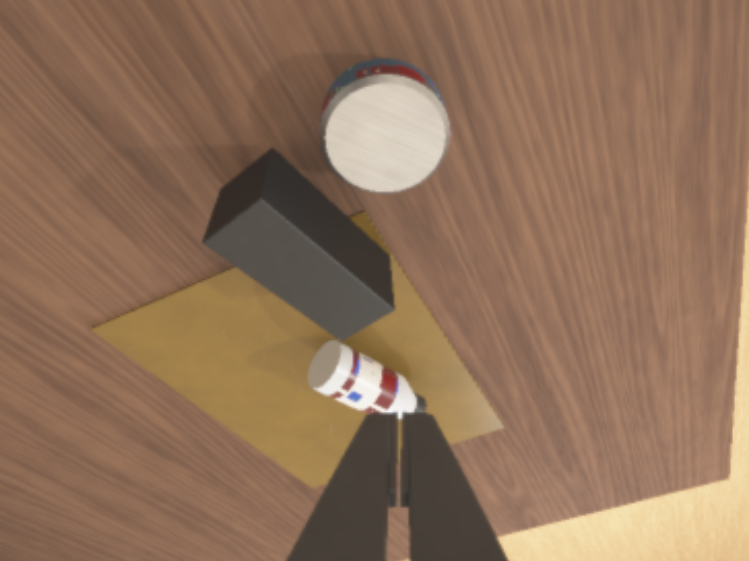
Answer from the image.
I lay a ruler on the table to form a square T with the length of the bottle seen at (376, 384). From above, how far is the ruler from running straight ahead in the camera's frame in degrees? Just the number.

43

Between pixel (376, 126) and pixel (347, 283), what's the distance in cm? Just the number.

11.1

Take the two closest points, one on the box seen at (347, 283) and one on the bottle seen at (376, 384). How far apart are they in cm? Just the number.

6.1

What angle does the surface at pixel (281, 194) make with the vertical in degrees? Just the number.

0

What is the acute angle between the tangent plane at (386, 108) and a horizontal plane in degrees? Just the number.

0

